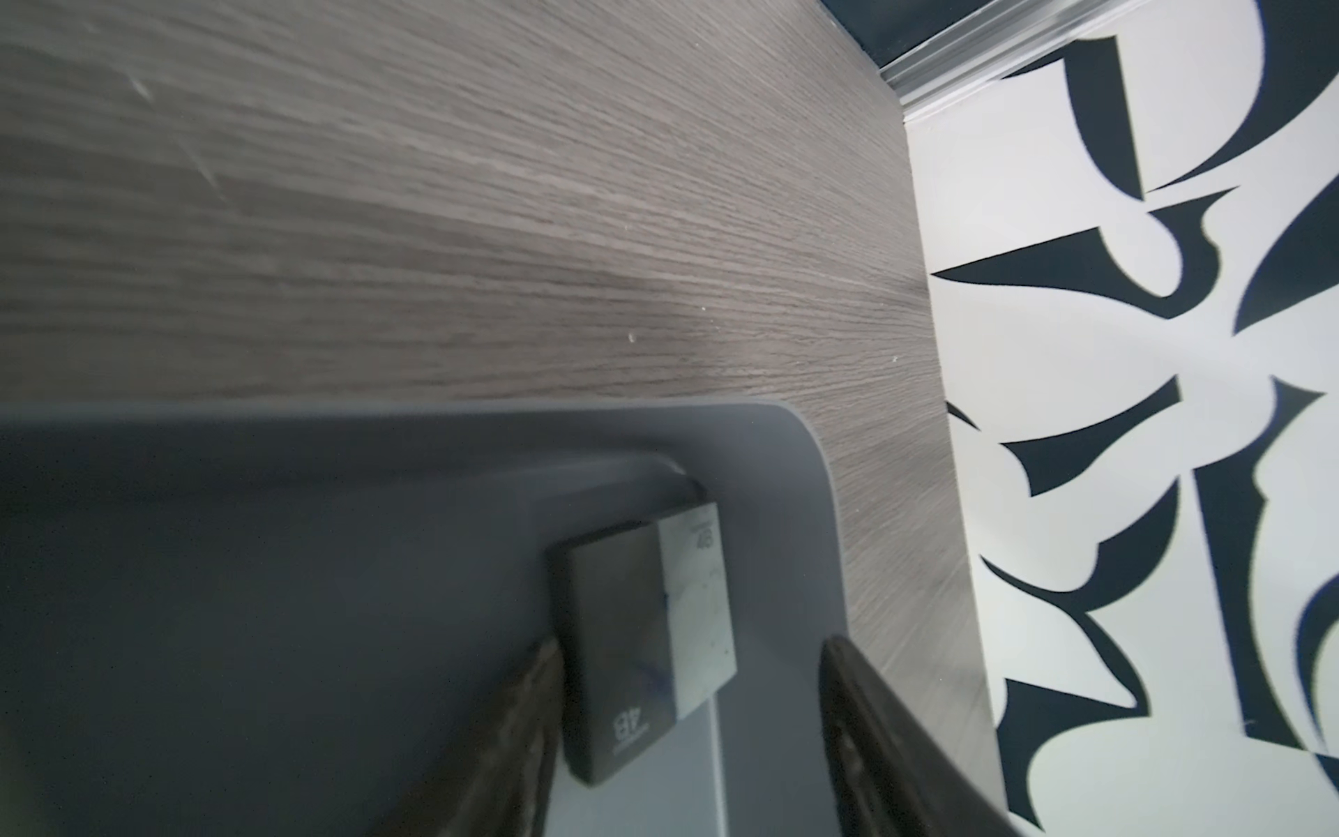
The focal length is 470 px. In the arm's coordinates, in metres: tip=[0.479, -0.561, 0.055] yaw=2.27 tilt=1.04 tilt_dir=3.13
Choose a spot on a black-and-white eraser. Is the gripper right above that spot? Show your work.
Black-and-white eraser: at (638, 638)
Going straight down, the gripper lands at: (647, 658)
Gap right in the picture ~ -0.003 m
Gap up in the picture ~ 0.005 m
Picture right, in the arm's axes = (cos(yaw), sin(yaw)) = (cos(2.27), sin(2.27)) = (-0.644, 0.765)
Picture up, in the arm's axes = (-sin(yaw), cos(yaw)) = (-0.765, -0.644)
Move = gap right * picture right + gap up * picture up = -0.003 * (-0.644, 0.765) + 0.005 * (-0.765, -0.644) = (-0.002, -0.006) m
New position = tip + move = (0.479, -0.561) + (-0.002, -0.006) = (0.477, -0.567) m
Length of the move = sqrt((-0.002)**2 + (-0.006)**2) = 0.006 m
Lined up (within 0.02 m)? 0.006 < 0.02, so yes
